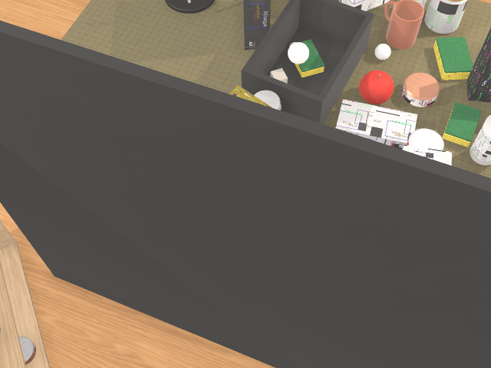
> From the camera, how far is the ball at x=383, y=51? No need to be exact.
1.5 m
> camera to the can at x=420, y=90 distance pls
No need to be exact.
1.5 m
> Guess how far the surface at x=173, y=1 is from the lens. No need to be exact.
1.7 m
